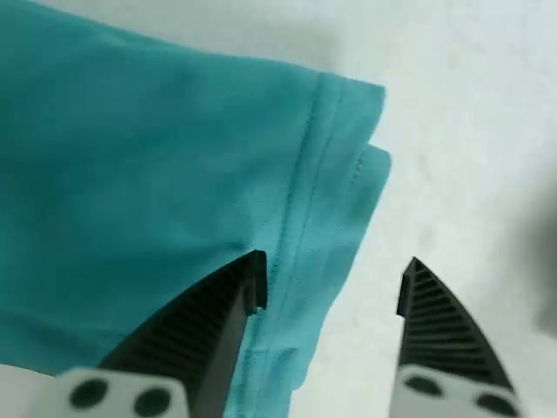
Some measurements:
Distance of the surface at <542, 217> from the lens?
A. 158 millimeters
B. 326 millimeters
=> A
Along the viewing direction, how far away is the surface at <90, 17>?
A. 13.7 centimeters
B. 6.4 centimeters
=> A
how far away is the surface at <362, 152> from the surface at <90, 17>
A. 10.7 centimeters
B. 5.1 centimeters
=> A
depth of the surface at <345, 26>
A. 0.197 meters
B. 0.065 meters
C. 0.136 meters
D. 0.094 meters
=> C
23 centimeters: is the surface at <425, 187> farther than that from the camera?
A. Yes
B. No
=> B
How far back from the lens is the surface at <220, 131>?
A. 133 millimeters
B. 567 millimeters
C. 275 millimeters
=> A
